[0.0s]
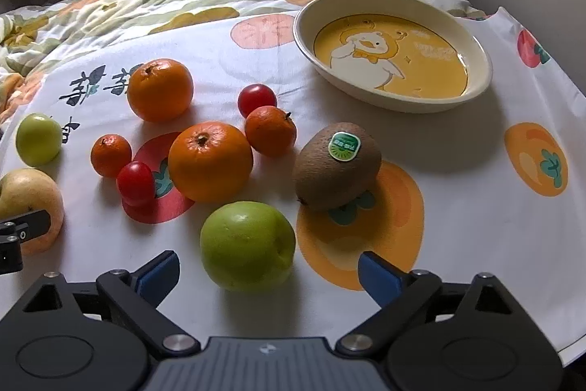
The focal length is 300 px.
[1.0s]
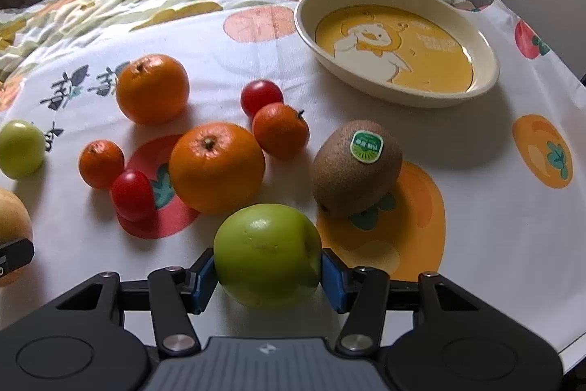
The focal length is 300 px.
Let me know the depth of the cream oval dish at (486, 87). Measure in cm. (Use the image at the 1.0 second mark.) around 18.5 cm
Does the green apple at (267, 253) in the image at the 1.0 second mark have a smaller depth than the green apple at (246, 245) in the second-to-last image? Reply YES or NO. YES
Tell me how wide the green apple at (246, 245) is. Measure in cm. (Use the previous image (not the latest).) around 5.2 cm
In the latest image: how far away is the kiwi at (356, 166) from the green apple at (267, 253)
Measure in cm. around 7.8 cm
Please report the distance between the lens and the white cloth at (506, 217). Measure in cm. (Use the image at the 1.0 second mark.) around 17.1 cm
